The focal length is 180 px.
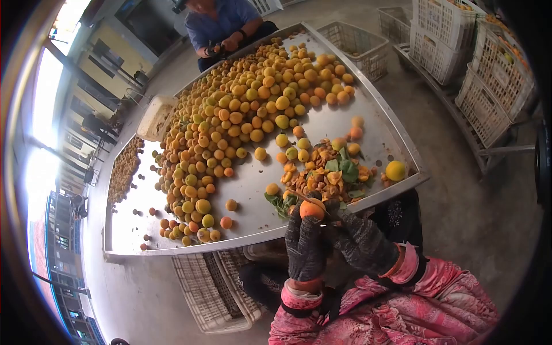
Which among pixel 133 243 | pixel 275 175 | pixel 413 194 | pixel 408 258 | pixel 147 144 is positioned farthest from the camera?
pixel 147 144

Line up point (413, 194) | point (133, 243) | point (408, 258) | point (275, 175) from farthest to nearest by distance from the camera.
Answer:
point (133, 243), point (275, 175), point (413, 194), point (408, 258)

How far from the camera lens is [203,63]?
91.8 cm

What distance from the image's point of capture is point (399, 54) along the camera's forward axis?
788 mm

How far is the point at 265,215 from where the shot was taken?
498 millimetres

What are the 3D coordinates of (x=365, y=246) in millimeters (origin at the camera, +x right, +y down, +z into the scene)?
(117, 112, 201)

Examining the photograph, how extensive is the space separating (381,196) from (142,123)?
1.268 metres

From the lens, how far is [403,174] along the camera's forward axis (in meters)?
0.366

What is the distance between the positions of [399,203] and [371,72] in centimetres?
84.5

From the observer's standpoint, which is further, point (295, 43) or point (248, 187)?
point (295, 43)

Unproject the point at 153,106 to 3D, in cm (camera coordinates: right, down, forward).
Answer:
(-83.7, -38.1, 90.7)

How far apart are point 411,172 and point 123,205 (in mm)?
1610

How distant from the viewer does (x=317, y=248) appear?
229 mm

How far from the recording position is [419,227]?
1.093ft

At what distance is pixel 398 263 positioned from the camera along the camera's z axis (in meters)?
0.191

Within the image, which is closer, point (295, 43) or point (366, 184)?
point (366, 184)

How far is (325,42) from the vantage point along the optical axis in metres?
0.614

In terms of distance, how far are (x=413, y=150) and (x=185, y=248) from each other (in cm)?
76.4

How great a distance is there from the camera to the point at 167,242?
1.959 ft

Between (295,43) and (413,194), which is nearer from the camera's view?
(413,194)

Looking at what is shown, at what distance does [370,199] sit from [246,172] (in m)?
0.398

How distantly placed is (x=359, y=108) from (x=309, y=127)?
184 mm

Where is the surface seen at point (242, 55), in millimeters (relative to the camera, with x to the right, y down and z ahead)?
(-216, -638, 877)
